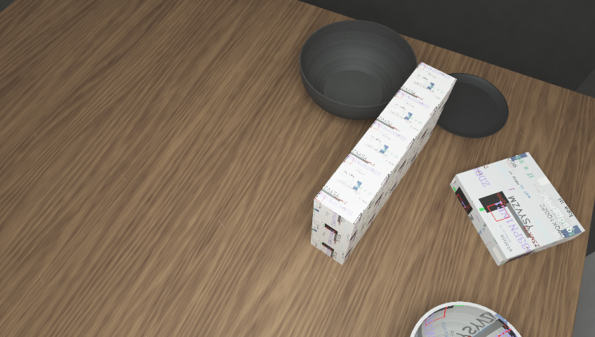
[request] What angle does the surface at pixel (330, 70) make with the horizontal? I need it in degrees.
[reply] 37°
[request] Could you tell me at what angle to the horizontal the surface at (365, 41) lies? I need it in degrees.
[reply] 67°
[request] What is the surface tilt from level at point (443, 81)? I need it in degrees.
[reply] 0°
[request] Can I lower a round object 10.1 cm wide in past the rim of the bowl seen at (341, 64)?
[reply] yes
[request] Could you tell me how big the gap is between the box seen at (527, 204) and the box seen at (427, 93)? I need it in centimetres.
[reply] 6.0 cm
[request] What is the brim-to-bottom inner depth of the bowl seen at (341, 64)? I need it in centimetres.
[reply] 7.0 cm
